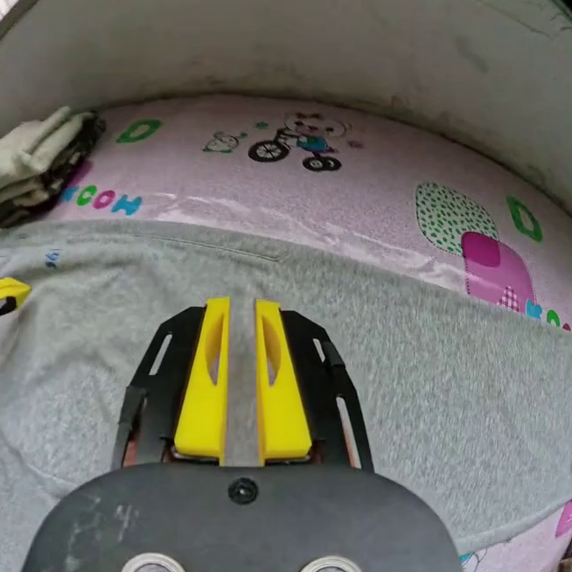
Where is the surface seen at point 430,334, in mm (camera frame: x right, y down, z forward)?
(143, 45, 219)

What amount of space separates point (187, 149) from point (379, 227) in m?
0.304

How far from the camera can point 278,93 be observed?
0.415m

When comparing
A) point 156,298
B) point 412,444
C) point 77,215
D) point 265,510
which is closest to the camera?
point 265,510

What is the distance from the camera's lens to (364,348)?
0.691 ft

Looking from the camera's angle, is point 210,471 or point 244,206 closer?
point 210,471

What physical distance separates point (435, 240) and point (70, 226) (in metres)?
0.497

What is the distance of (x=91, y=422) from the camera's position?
15.9cm

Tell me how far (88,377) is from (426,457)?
1.075 ft

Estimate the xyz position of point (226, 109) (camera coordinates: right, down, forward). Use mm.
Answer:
(-102, -341, 394)

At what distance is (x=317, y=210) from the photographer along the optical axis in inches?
10.99

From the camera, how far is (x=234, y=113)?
386mm

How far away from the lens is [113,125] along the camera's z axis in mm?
401

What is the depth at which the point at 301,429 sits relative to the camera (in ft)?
0.204

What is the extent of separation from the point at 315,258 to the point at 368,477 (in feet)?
0.708

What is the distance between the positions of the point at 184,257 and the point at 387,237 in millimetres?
224

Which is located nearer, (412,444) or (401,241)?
(412,444)

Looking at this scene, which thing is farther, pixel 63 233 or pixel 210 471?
pixel 63 233

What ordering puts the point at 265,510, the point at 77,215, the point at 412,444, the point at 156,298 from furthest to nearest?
the point at 77,215, the point at 156,298, the point at 412,444, the point at 265,510

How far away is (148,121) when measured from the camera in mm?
392

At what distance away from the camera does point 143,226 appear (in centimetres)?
26.2

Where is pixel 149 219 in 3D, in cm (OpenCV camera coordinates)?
(-16.8, -8.6, 26.8)

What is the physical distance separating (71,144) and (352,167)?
492mm
